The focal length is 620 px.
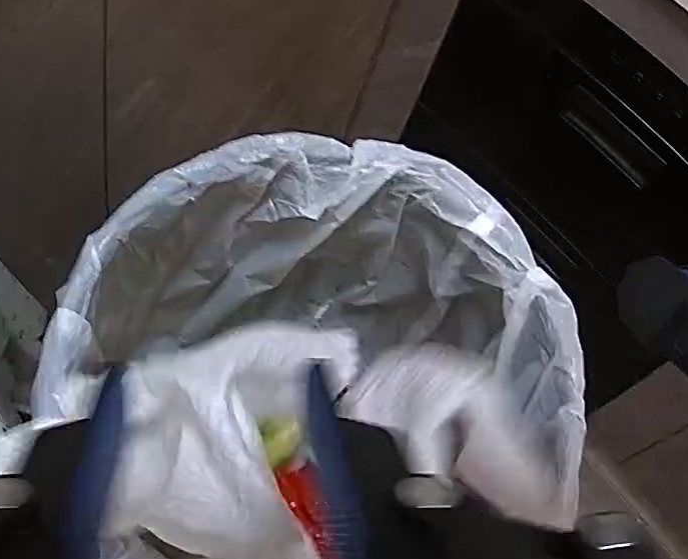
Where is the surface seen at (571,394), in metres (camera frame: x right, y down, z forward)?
(0.113, 0.057, 0.287)

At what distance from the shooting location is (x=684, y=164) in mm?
723

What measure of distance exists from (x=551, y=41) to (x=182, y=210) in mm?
670

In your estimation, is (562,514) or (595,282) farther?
(595,282)

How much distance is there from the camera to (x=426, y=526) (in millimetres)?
82

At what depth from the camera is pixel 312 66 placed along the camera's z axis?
2.821 ft

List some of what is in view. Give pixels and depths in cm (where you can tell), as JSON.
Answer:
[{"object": "bin", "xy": [512, 247], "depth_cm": 30.9}, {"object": "paper towel", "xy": [201, 467]}]

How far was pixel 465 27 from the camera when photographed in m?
0.848

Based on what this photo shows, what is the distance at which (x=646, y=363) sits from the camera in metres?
0.931

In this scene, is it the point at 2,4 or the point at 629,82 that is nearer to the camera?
the point at 2,4

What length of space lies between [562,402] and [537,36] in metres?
0.642

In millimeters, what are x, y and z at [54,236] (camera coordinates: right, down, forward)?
(-354, -49, 698)

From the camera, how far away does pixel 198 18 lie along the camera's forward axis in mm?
604

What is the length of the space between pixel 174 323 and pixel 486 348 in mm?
200

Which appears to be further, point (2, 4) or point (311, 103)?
point (311, 103)

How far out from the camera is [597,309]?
0.954m

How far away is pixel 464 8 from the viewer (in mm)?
830

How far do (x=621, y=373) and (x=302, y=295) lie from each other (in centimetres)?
77.5
